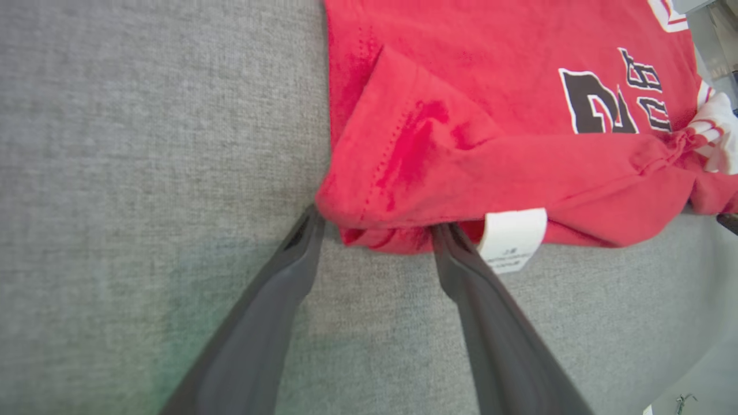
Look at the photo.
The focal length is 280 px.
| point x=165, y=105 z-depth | 7.9cm |
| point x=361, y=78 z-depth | 10.2cm |
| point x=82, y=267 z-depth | 6.8cm |
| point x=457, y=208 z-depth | 9.3cm |
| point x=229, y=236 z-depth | 8.2cm |
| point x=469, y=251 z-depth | 8.3cm |
